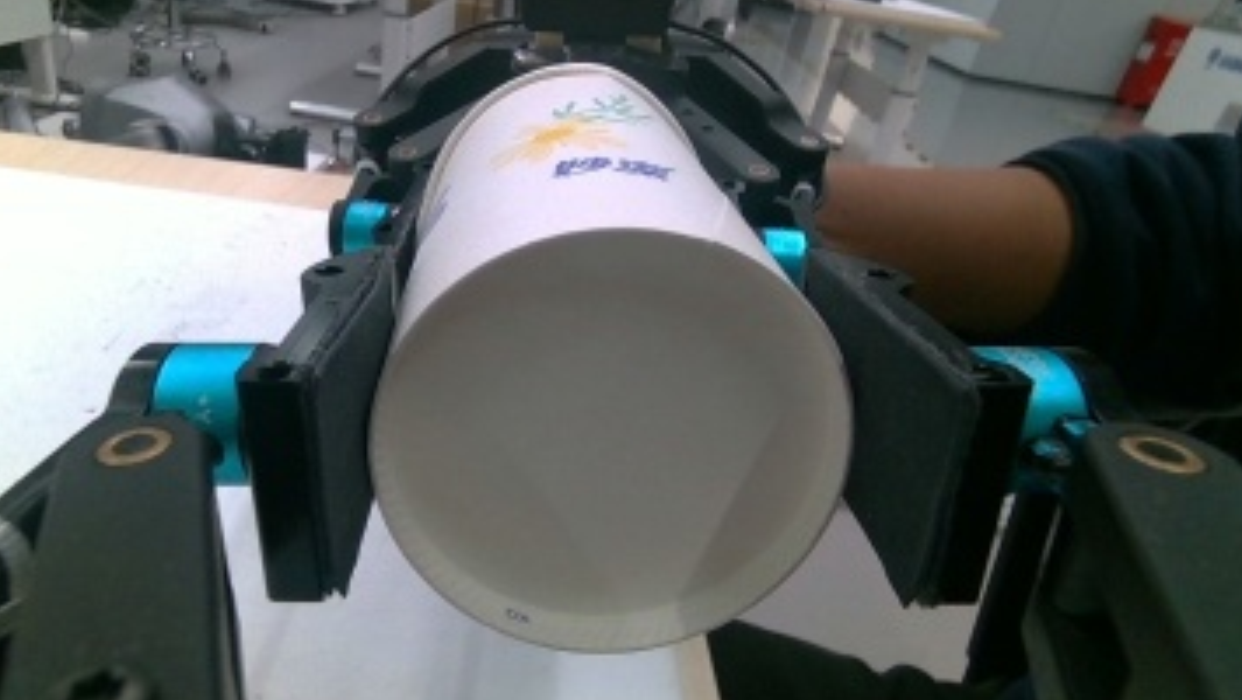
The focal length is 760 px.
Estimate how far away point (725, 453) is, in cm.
8.3
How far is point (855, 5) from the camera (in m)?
2.526
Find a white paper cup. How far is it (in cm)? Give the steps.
Position in the image: (607, 456)
Edge pixels: (386, 520), (759, 249)
Size in pixels = √((759 − 386)² + (520 − 249)²) = 461 px
Actual size ≈ 5.0 cm
Distance from the camera = focal length × actual size / size in pixels = 760 × 5.0 / 461 = 8.2 cm
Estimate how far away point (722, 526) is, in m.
0.084
